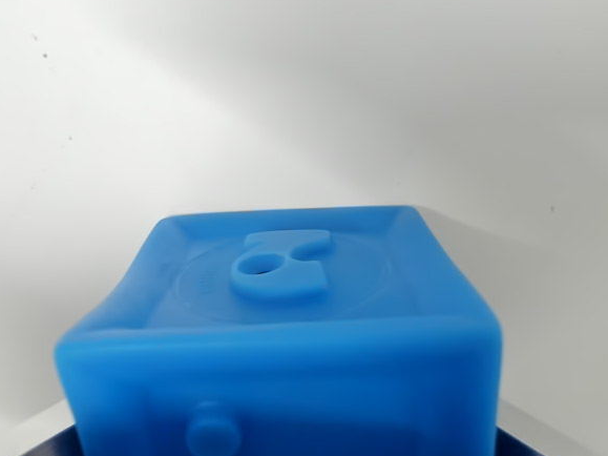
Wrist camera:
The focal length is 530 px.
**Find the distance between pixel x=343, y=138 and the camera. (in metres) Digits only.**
0.108

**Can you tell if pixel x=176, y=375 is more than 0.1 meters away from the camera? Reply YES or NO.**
NO.

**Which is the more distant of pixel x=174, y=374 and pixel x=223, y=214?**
pixel x=223, y=214

